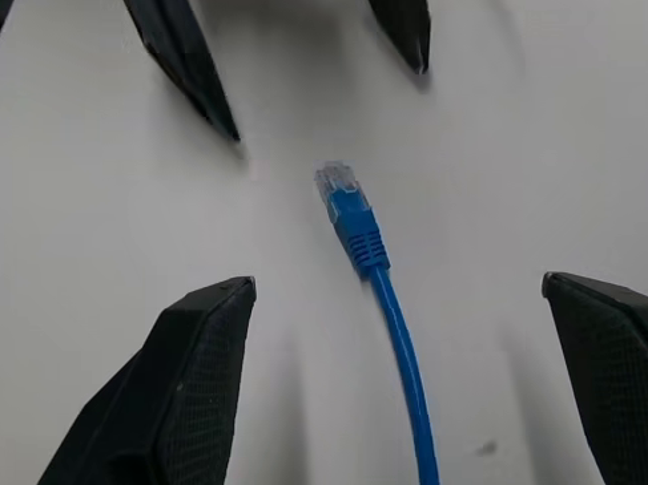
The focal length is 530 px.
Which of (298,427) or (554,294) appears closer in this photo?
(554,294)

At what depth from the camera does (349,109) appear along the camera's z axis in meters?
0.20

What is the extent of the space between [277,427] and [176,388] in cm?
8.3

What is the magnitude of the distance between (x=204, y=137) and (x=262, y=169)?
0.079ft

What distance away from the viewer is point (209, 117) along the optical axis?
0.576ft

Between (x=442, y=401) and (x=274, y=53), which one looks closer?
(x=442, y=401)

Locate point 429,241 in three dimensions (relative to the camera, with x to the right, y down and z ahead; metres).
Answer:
(0.035, 0.000, 0.173)

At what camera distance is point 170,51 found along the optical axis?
162mm

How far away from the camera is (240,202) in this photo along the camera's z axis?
17.6 cm

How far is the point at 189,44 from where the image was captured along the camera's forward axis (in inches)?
6.45

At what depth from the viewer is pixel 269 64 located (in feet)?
0.68

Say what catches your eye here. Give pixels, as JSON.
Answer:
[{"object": "cable", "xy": [403, 351]}]

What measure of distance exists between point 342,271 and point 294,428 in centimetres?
4.9

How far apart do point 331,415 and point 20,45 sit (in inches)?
7.33

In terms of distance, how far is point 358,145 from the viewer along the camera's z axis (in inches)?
7.56

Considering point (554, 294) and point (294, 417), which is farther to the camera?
point (294, 417)

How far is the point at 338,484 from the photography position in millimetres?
136

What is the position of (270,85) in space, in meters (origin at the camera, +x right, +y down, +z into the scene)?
(-0.020, -0.060, 0.201)
